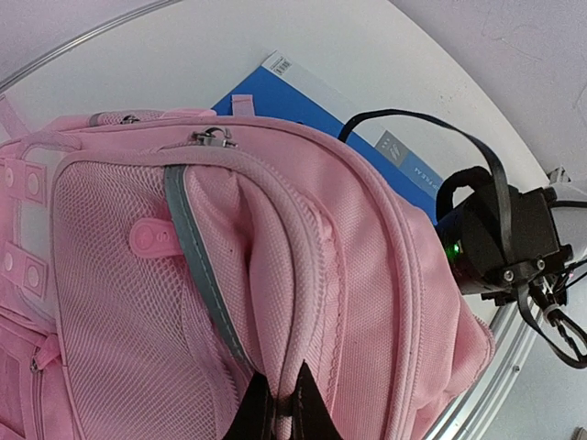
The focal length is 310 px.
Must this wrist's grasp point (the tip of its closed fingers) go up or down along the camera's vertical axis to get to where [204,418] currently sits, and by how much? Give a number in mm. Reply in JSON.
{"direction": "down", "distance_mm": 28}

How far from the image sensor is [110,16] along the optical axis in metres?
0.387

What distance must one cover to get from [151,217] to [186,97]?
1.020ft

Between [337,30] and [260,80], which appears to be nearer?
[260,80]

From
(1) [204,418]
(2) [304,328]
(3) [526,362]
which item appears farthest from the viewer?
(3) [526,362]

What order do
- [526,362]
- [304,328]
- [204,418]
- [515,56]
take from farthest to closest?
[515,56] > [526,362] > [204,418] > [304,328]

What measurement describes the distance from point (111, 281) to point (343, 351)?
9.0 centimetres

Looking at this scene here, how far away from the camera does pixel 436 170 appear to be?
1.378 ft

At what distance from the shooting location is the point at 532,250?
0.119 metres

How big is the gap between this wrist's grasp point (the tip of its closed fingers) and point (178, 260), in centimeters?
5.1

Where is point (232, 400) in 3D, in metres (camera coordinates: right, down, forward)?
(-0.019, 0.066, 0.097)

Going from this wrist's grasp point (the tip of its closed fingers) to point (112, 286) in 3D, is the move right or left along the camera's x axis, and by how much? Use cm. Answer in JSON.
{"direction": "left", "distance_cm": 6.9}

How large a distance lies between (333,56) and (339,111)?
12.0 cm

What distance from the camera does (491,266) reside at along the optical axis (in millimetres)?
123

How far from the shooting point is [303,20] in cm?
46.6

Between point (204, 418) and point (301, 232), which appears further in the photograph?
point (204, 418)

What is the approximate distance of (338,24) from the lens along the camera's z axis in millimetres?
486

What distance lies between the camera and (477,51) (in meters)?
0.523

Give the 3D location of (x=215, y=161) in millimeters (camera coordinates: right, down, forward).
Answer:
(-22, -16, 93)

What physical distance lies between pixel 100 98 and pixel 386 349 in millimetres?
412

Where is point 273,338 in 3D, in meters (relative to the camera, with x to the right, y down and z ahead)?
(-0.003, 0.031, 0.074)

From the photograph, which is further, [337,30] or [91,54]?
[337,30]

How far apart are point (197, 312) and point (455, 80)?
0.637 metres

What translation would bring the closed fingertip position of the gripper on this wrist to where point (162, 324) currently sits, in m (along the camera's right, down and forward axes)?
(-0.045, -0.012, 0.008)

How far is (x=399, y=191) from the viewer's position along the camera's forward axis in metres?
0.382

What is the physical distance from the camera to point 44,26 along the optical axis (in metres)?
0.313

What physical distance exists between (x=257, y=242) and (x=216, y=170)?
0.088 feet
